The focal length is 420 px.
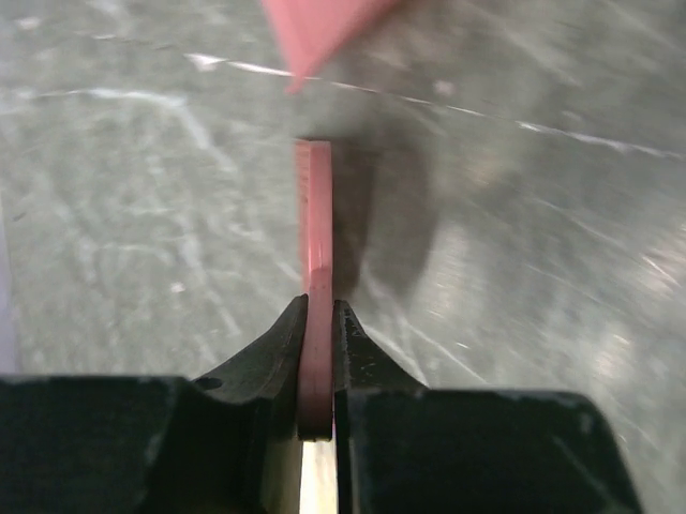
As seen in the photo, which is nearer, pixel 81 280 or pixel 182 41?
pixel 182 41

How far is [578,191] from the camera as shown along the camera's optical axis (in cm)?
19.7

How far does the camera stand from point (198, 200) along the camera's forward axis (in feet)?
1.022

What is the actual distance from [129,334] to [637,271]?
40.6 cm

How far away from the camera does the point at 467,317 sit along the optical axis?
24.0 centimetres

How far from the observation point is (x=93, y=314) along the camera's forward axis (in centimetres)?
42.1

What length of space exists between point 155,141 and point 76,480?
0.328m

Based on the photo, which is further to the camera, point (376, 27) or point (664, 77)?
point (376, 27)

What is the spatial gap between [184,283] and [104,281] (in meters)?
0.111

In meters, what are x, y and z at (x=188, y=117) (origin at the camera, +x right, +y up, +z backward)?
(-0.109, 0.101, -0.295)

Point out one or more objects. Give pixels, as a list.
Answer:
- thin pink handle (313, 237)

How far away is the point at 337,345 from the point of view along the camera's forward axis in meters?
0.098

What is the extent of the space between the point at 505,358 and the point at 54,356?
19.66 inches

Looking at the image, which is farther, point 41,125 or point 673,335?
point 41,125

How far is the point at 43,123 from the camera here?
0.375 metres

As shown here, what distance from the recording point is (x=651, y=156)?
0.593 feet

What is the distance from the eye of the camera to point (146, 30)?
291 mm

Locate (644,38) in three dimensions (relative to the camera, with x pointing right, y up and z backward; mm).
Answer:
(125, 92, -171)
